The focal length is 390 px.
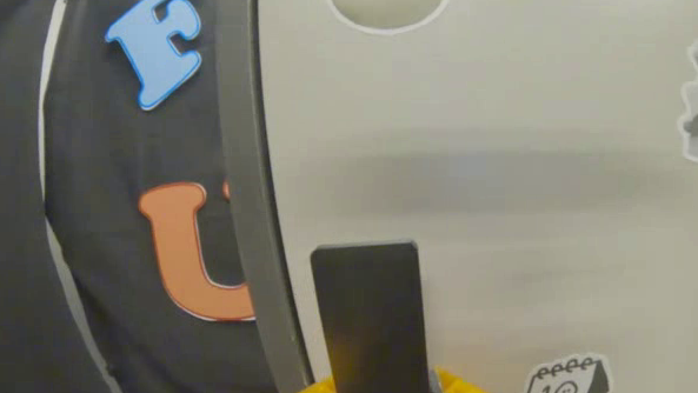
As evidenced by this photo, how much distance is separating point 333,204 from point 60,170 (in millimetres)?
923

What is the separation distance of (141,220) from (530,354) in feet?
2.588

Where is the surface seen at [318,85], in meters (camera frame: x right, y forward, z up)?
(-0.012, 0.138, 0.048)

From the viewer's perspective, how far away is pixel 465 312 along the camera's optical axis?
0.135 metres

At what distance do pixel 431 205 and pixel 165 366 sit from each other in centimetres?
86.3

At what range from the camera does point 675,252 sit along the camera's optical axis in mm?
120

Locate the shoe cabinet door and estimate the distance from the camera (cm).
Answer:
(562,175), 12.7 cm

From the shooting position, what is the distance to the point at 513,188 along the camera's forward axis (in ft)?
0.424

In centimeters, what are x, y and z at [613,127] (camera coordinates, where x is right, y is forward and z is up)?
(10.1, 12.2, 3.4)

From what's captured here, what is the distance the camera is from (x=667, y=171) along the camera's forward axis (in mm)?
119

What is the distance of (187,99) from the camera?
28.69 inches

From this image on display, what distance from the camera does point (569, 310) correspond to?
0.130 metres

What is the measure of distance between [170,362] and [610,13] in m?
0.947

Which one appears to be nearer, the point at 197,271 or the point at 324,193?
the point at 324,193

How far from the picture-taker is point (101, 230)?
0.739 metres

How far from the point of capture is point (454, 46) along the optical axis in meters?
0.129

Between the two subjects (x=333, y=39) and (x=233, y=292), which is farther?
(x=233, y=292)
